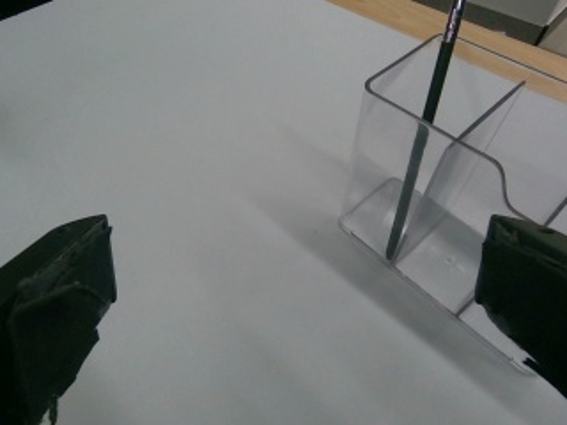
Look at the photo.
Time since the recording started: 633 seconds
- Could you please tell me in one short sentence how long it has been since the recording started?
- It has been 633 seconds since the recording started.
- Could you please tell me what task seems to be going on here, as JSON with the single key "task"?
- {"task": "putting a pencil into or taking it out of a desk organizer"}
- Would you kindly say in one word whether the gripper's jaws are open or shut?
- Open
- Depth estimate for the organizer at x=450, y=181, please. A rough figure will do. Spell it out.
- Sixteen centimetres.
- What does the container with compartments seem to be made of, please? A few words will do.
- Clear plastic
